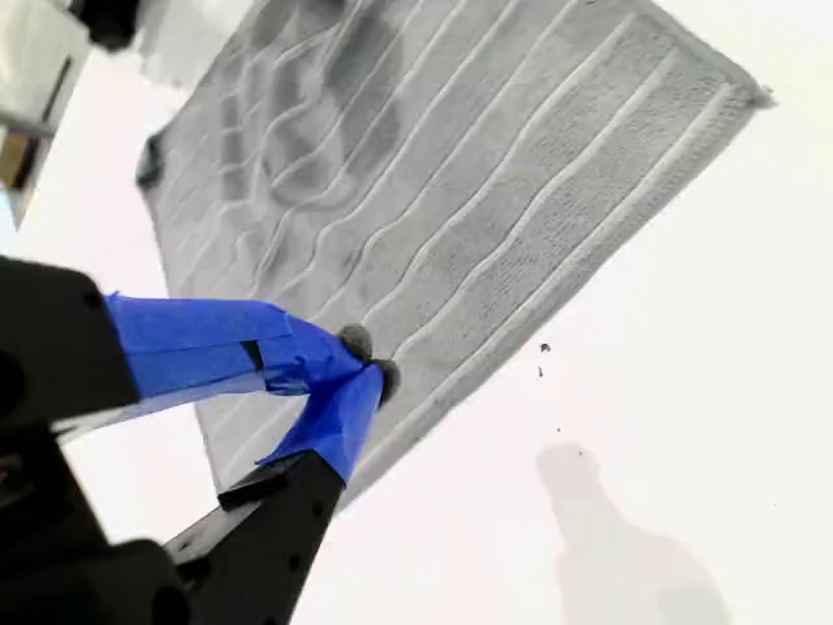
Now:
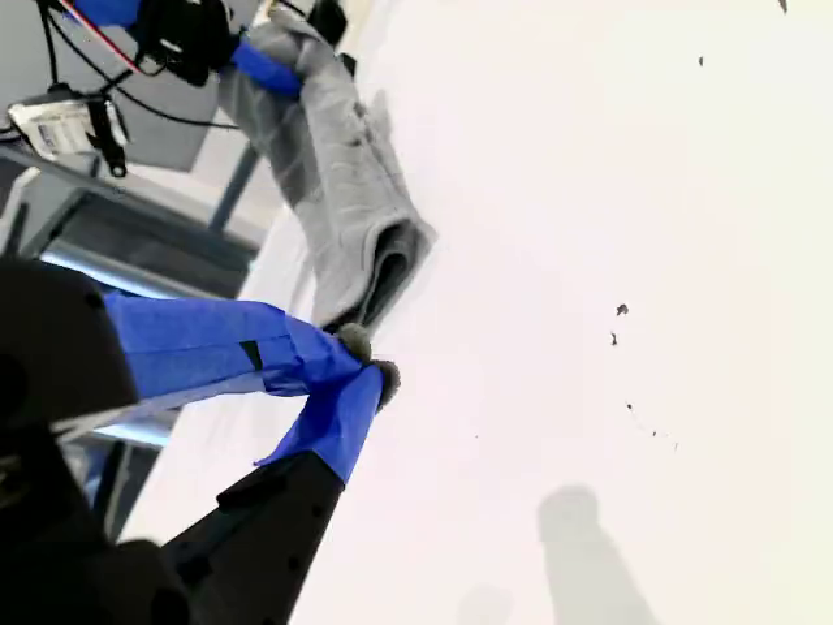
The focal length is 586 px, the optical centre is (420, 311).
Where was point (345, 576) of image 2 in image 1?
hidden
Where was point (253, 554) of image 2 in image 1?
on the gripper
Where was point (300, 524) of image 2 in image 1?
on the gripper
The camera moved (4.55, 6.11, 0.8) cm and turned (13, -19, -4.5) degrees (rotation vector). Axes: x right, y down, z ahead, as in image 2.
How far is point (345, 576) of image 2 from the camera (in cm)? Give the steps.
In image 1: hidden, so can't triangulate
Depth by eye ≈ 26.4 cm
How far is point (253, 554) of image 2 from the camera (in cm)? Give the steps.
In image 1: it moves with the camera, so can't triangulate
Depth by eye ≈ 8.3 cm
